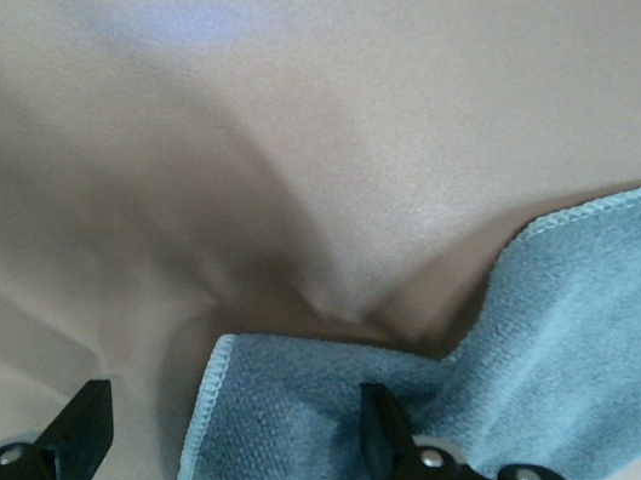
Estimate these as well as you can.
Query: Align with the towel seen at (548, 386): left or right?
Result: Right.
